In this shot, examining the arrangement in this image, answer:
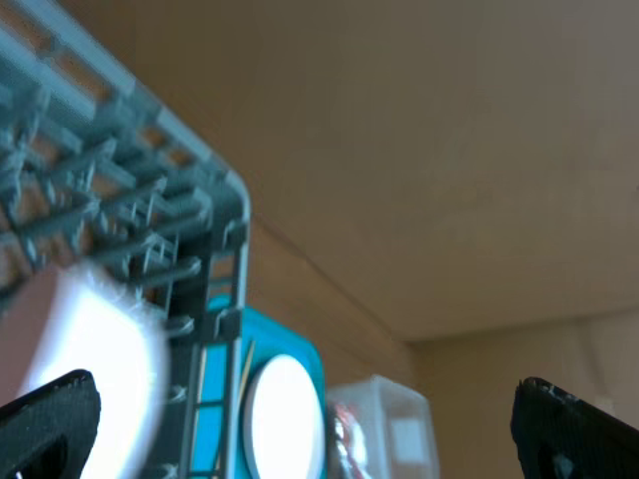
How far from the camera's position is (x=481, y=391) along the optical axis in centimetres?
121.6

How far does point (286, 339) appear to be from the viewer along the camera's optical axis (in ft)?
2.089

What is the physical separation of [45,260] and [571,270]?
0.899 metres

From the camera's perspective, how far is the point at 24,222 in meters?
0.314

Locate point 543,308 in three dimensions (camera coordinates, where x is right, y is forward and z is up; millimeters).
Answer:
(551, 1072, -169)

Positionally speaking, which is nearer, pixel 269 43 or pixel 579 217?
pixel 269 43

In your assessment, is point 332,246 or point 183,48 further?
point 332,246

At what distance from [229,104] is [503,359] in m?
1.091

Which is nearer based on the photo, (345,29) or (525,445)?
(525,445)

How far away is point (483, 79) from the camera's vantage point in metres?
0.436

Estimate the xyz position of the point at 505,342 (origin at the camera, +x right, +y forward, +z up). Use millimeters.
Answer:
(525, 1235, -293)

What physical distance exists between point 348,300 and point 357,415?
29.5 cm

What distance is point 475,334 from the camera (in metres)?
1.276

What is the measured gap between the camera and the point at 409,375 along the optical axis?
124.3 centimetres

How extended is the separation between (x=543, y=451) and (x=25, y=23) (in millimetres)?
385

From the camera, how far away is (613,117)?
0.488 metres

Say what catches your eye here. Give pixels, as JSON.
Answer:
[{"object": "bowl", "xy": [80, 359]}]

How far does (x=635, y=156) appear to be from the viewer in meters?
0.549
